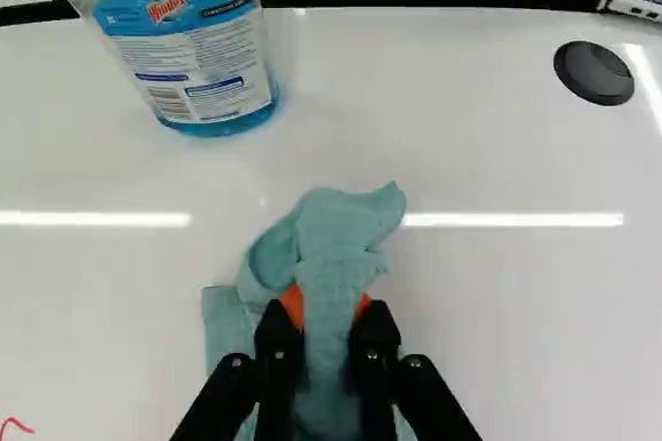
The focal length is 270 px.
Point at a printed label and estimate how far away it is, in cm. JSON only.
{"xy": [188, 35], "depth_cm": 16.9}
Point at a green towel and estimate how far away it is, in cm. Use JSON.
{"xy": [321, 249], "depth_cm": 14.9}
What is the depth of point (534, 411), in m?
0.192
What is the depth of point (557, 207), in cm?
23.9
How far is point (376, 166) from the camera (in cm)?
24.8
